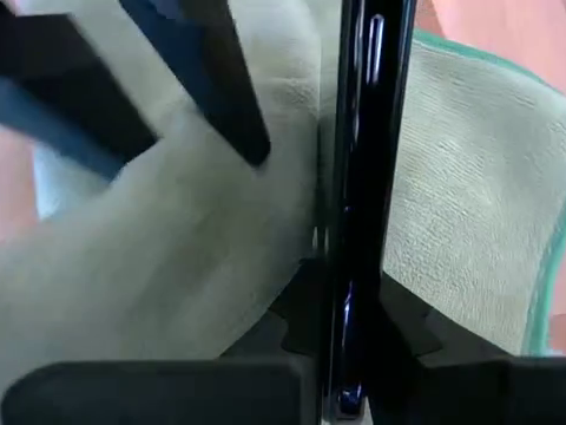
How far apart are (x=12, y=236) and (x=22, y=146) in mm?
41

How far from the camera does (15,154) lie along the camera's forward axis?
17.0cm

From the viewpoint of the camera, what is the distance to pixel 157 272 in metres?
0.139

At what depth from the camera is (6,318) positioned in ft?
0.470

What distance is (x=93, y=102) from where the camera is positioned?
0.356 ft

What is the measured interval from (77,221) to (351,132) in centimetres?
12.1

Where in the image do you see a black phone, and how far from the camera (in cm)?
(361, 141), 7.0 cm

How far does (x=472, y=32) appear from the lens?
0.180 metres

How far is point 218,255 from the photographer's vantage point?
138mm

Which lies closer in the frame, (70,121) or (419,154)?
(70,121)

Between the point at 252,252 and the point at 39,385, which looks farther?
the point at 252,252

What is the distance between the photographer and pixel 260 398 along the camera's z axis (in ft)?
0.110

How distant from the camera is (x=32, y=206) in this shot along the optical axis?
163 millimetres

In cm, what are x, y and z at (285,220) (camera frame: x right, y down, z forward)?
(0.1, 0.3, 13.7)

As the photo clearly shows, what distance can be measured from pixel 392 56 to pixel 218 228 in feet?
0.305

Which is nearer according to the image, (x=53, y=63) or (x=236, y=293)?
(x=53, y=63)

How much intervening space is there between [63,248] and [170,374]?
13.3cm

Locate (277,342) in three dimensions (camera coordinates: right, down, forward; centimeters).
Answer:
(-0.1, 2.1, 6.0)
